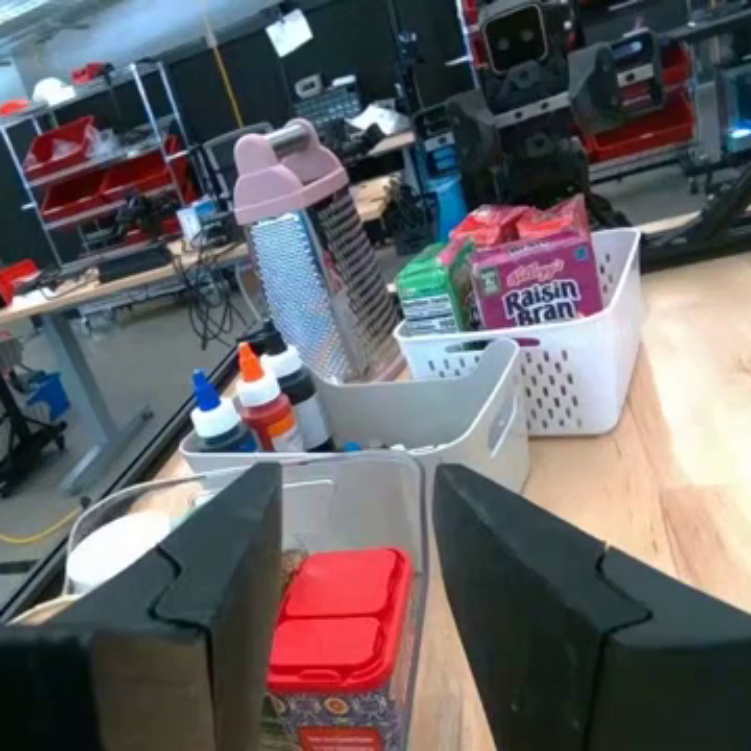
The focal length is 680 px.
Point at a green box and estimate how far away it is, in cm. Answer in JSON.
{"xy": [430, 280], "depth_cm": 45.6}
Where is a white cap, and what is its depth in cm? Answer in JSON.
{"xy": [213, 424], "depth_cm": 42.1}
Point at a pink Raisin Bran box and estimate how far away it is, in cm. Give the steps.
Location: (533, 274)
Opposite edges: (474, 292), (595, 271)
Span in the image = √((595 − 474)² + (292 − 271)²) = 123 px
True span ≈ 7.8 cm
Depth = focal length × true span / span in the image = 680 × 7.8 / 123 = 43.1 cm
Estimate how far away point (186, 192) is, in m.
5.105
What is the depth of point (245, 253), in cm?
224.2
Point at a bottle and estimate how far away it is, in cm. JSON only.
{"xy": [263, 405], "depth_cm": 44.7}
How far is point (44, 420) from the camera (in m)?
3.360
